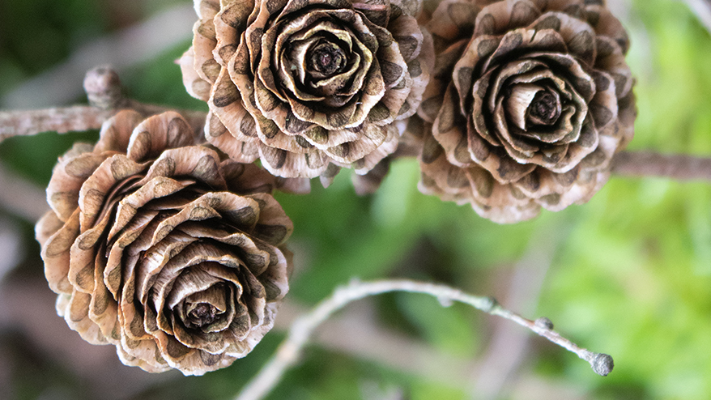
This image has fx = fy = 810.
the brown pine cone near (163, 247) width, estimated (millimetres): 26
